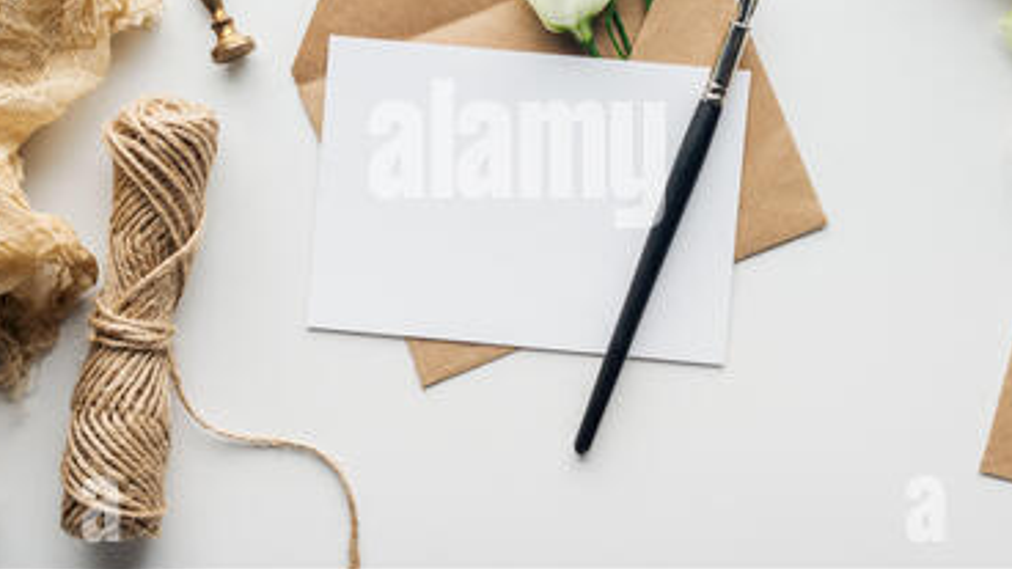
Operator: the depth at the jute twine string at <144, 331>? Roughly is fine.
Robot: 547 millimeters
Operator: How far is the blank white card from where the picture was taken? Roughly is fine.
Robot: 576 millimeters
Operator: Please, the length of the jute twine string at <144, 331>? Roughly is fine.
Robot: 145 millimeters
